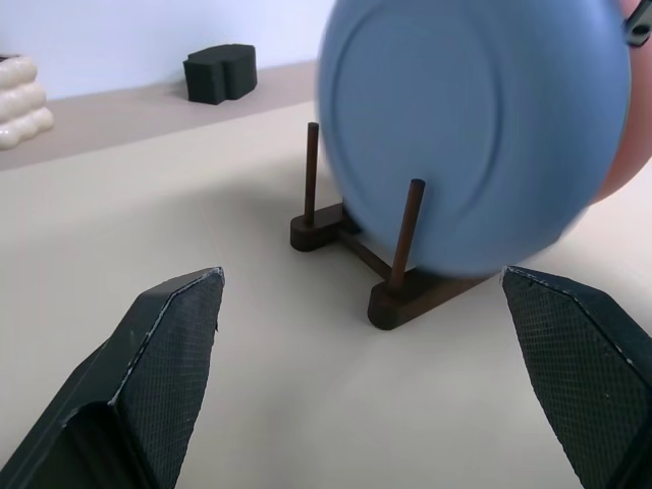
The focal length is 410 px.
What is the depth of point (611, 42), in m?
0.167
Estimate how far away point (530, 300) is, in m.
0.090
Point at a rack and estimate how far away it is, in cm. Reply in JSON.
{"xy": [402, 289], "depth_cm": 25.3}
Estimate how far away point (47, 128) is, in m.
0.476
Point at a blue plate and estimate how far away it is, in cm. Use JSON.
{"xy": [480, 131], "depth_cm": 19.0}
